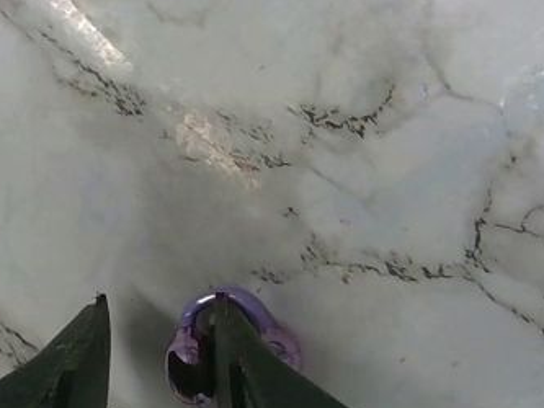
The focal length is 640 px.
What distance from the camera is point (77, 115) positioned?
150mm

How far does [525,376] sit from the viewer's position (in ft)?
0.46

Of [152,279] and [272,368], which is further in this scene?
[152,279]

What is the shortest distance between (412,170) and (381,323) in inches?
1.35

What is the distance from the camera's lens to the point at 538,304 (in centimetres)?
13.6

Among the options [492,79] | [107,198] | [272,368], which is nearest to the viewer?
[272,368]

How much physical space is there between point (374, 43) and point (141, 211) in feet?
0.21

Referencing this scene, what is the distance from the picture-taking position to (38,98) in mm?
152

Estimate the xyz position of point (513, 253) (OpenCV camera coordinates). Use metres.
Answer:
(0.048, 0.010, 0.135)

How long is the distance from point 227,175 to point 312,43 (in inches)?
1.32

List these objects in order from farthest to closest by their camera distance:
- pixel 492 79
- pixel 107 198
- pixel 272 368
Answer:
pixel 107 198 → pixel 492 79 → pixel 272 368

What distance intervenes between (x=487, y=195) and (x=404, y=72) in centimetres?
2.9

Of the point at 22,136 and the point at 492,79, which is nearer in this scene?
the point at 492,79

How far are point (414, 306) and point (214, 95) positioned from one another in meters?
0.06

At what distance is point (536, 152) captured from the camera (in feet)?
0.43

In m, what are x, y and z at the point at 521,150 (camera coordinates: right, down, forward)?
(0.048, -0.010, 0.131)

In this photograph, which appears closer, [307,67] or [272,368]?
[272,368]

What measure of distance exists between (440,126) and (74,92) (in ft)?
0.27

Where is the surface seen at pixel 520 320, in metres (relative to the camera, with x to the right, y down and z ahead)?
(0.050, 0.024, 0.137)

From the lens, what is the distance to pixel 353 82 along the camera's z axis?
135 mm

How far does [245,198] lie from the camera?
0.14 metres

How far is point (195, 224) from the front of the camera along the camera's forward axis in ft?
0.49

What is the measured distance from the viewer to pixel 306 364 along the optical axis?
149 mm
